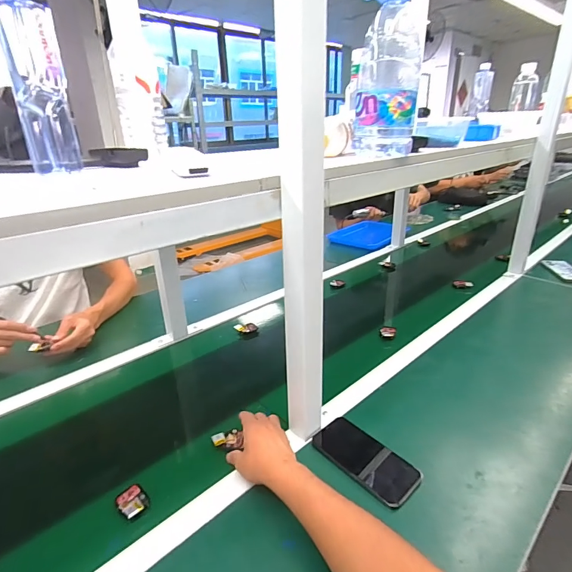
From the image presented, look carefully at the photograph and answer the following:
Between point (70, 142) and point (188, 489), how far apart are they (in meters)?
0.519

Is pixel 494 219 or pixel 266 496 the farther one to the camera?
pixel 494 219

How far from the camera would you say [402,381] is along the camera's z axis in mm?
728

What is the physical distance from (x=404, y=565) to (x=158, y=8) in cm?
260.5

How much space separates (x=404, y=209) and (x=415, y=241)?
0.492 ft

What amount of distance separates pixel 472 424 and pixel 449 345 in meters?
0.227

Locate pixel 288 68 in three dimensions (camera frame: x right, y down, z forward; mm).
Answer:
(3, -234, 403)

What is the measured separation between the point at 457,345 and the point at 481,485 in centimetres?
35.6

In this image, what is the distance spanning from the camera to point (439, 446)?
1.946 feet

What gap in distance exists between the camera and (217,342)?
0.916 m

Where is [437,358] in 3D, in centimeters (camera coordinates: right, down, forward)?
(32.0, 15.5, 79.3)

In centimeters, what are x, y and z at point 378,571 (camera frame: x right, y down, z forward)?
(8.7, 26.9, 35.3)

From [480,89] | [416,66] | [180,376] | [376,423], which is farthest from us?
[480,89]

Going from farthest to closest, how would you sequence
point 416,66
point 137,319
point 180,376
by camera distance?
point 137,319 > point 180,376 > point 416,66

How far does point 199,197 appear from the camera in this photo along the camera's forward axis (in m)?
0.394

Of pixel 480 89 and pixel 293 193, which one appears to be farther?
pixel 480 89

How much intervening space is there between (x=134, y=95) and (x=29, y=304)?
0.669 m

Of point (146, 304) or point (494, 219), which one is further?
point (494, 219)

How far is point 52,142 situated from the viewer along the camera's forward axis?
51.2cm

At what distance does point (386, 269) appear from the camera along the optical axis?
4.105 ft

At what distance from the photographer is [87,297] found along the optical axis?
3.674 feet

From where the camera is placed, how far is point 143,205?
361 millimetres

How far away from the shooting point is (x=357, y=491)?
52.3 centimetres
